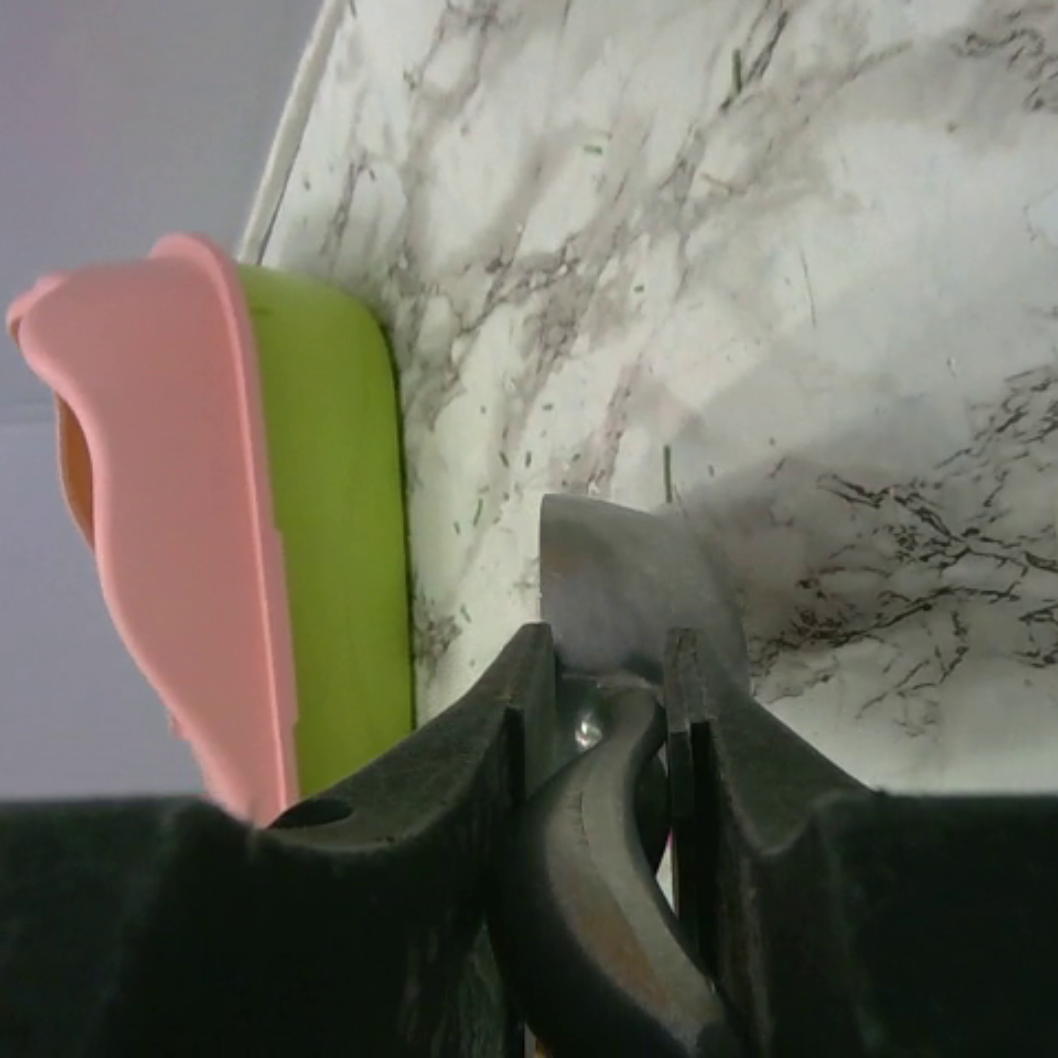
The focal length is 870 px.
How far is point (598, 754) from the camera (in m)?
0.09
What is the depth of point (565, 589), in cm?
15.8
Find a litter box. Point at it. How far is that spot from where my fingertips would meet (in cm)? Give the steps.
Where the fingertips would meet: at (614, 639), depth ≈ 14.9 cm
Litter box: at (225, 391), depth ≈ 38.8 cm
Ahead = object depth - fingertip depth = 38.8 - 14.9 = 23.9 cm
Right of the fingertips ≈ -18.6 cm
Down from the fingertips ≈ -8.2 cm
Distance = √(ahead² + right² + down²) = √(23.9² + (-18.6)² + (-8.2)²) = 31.4 cm
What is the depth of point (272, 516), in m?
0.40
